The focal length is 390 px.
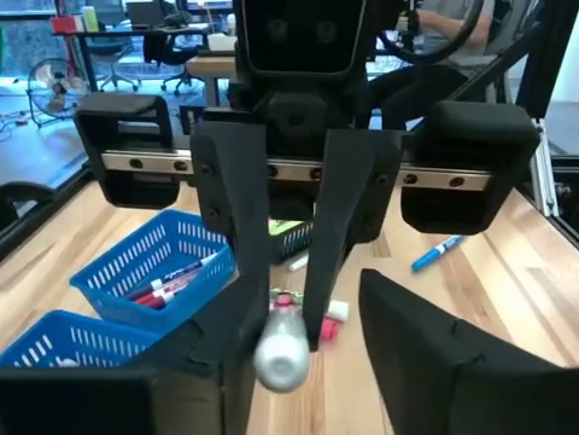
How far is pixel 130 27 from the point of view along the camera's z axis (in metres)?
3.986

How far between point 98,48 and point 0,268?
4.889 metres

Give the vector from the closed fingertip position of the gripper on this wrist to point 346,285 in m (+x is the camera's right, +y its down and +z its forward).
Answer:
(0.057, 0.056, 0.328)

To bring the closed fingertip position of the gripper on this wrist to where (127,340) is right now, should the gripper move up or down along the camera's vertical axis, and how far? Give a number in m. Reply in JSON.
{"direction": "down", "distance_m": 0.078}

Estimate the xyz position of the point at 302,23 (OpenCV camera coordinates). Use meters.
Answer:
(0.005, -0.073, 0.148)

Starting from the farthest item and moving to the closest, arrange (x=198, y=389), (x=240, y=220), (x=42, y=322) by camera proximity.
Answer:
(x=42, y=322) > (x=240, y=220) > (x=198, y=389)

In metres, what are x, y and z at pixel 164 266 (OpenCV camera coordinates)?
(-0.149, 0.058, 0.462)

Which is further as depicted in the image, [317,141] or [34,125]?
[34,125]

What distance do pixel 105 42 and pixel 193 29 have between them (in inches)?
53.78

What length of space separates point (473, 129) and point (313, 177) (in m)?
0.067

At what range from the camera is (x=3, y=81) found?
178.80 inches

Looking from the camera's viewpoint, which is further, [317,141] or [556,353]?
[556,353]

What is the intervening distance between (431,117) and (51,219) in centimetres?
58.5

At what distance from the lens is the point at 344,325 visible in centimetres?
38.5

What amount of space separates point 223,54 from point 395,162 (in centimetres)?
195.1

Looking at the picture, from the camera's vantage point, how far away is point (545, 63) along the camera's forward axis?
553mm

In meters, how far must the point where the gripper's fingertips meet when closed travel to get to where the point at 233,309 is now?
0.036

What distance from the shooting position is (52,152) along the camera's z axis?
3.177 m

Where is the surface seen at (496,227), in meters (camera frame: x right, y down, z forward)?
(0.281, 0.014, 0.537)

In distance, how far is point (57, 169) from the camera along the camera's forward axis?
113.73 inches

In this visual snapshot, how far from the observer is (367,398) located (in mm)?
316

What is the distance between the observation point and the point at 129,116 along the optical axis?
0.506ft

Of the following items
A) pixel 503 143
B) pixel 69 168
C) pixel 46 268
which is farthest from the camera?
pixel 69 168

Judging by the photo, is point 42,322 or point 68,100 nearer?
point 42,322

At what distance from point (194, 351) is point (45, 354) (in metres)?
0.327

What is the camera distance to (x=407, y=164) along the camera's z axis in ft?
0.571

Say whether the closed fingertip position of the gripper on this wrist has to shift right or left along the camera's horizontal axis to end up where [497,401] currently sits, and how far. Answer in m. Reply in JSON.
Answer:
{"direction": "right", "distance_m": 0.021}
